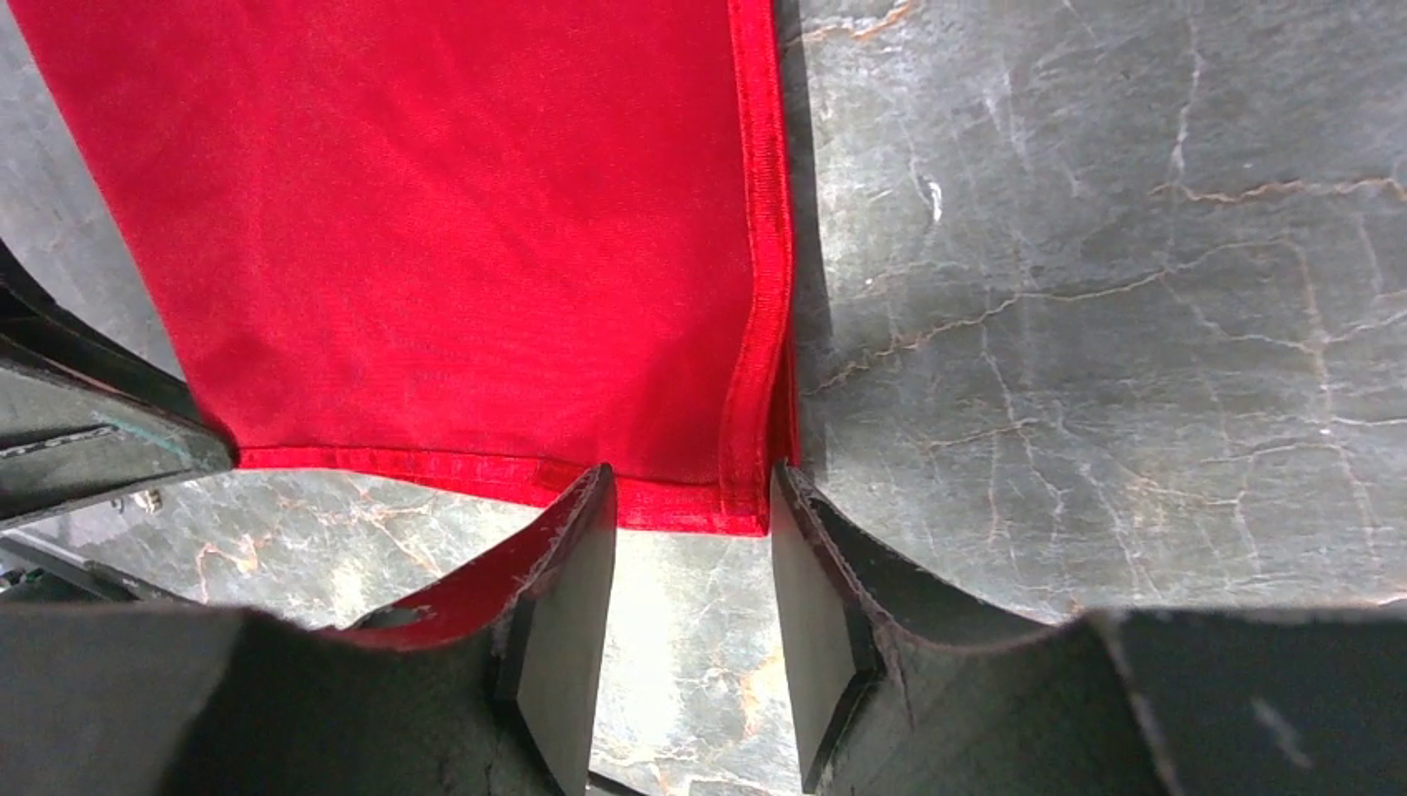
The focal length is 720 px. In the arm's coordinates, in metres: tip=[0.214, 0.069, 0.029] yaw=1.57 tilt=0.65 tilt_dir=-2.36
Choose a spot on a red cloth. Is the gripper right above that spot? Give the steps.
Red cloth: at (447, 191)
Spot straight below the gripper: (729, 444)
Offset right in the image ≈ -0.081 m
Offset up in the image ≈ 0.050 m
Image right, in the arm's axes = (cos(yaw), sin(yaw)) = (cos(1.57), sin(1.57)) = (0.001, 1.000)
Image up, in the arm's axes = (-sin(yaw), cos(yaw)) = (-1.000, 0.001)
Move = offset right * image right + offset up * image up = -0.081 * (0.001, 1.000) + 0.050 * (-1.000, 0.001) = (-0.050, -0.081) m
Target = tip + move = (0.214, 0.069) + (-0.050, -0.081) = (0.164, -0.012) m
Distance to move = sqrt((-0.050)^2 + (-0.081)^2) = 0.095 m
Lined up (within 0.02 m)? 0.095 >= 0.02, so no
